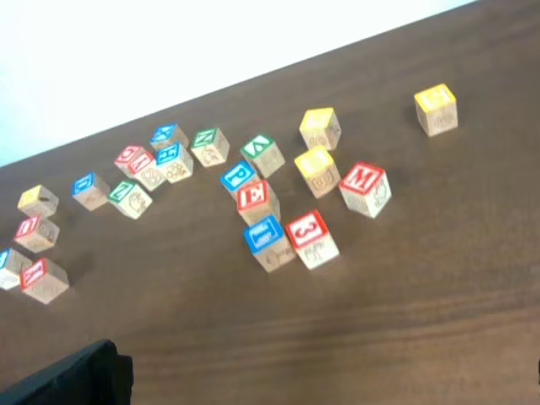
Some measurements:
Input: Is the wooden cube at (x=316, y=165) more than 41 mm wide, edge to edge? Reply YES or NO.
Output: NO
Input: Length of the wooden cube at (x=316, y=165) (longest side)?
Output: My estimate is 42 mm.
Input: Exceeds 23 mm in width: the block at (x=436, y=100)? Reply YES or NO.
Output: YES
